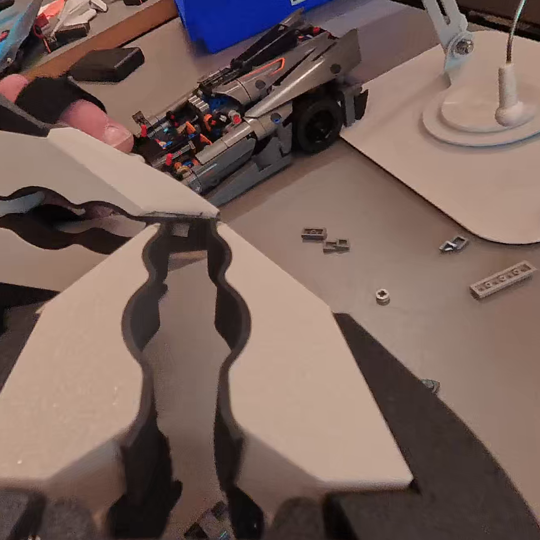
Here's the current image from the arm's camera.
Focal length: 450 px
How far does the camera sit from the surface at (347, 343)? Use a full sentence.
The camera is separated from the surface at (347, 343) by 92 mm.
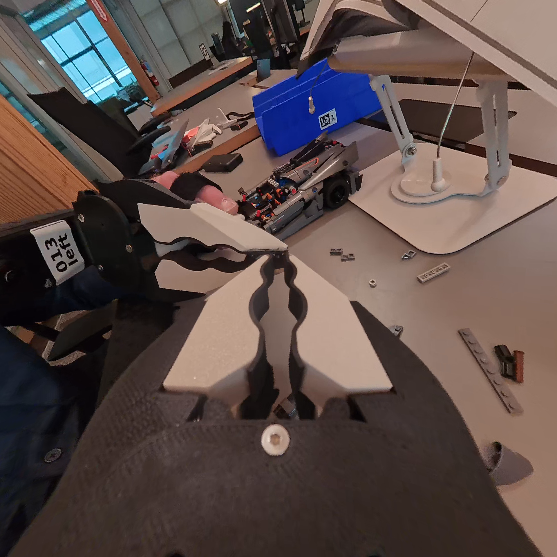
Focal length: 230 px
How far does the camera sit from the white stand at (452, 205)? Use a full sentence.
The camera is separated from the white stand at (452, 205) by 291 mm.
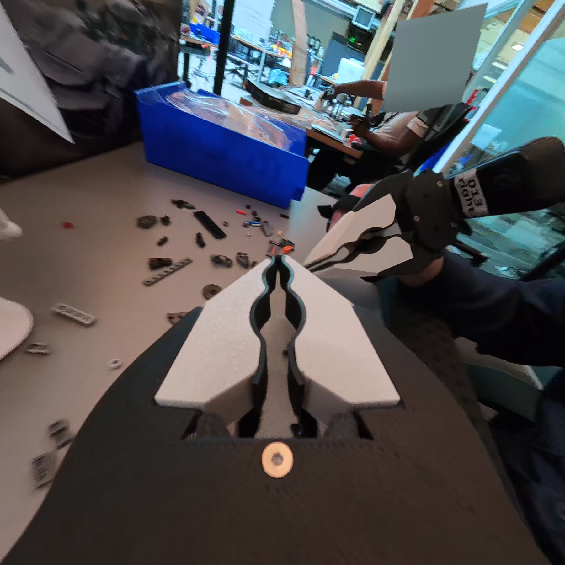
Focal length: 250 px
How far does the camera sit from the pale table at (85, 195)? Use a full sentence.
The camera is separated from the pale table at (85, 195) by 331 mm.
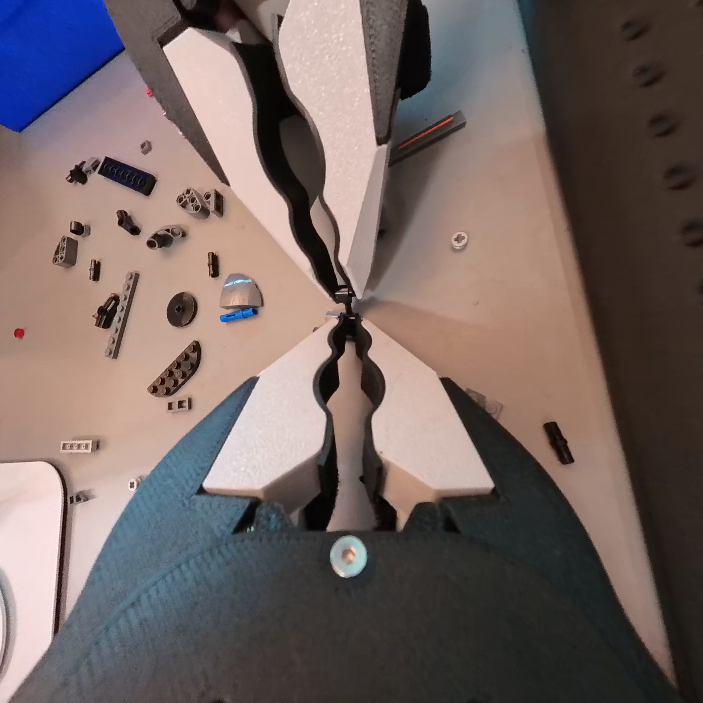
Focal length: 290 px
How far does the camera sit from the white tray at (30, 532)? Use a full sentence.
The camera is separated from the white tray at (30, 532) by 210 mm.
